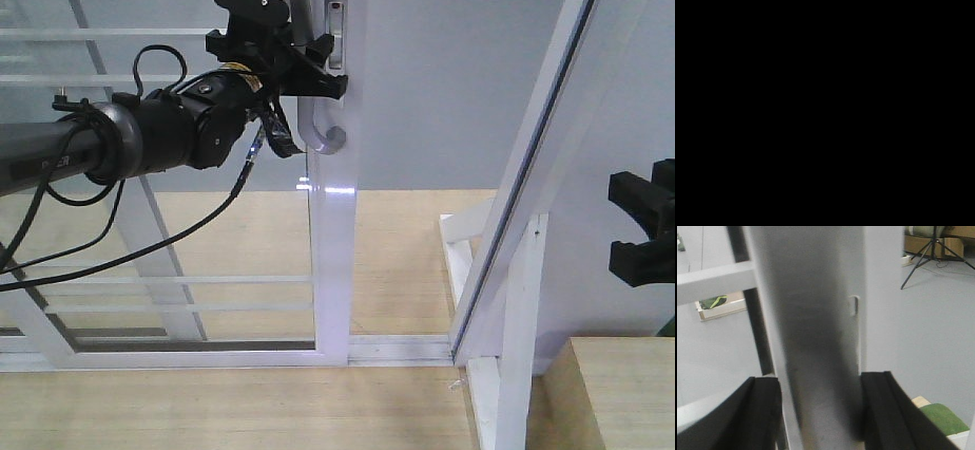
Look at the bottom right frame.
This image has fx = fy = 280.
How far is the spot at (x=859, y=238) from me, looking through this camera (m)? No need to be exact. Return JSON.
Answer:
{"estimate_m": 0.21}
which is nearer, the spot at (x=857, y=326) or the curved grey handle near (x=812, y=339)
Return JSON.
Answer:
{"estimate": "curved grey handle near (x=812, y=339)"}
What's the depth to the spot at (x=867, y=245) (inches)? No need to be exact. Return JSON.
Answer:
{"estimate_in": 9}
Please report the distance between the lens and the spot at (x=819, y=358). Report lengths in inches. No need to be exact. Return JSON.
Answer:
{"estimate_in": 4}
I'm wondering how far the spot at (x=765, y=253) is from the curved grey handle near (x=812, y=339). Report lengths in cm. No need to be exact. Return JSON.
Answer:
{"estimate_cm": 3}
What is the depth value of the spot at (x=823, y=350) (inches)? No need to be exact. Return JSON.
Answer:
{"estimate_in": 4}
